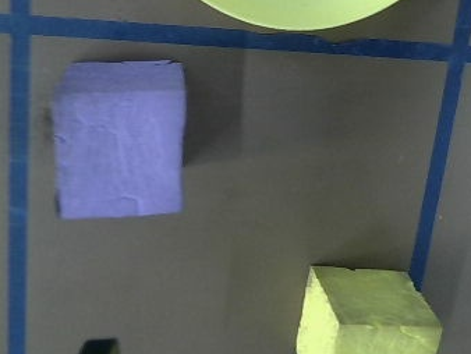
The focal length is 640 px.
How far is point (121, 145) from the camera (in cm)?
29.2
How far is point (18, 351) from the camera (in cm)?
38.0
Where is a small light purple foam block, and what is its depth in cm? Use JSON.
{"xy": [120, 112], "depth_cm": 28.8}
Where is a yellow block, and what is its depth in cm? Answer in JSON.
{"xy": [368, 342], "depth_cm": 33.9}
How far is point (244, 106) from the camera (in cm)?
35.7
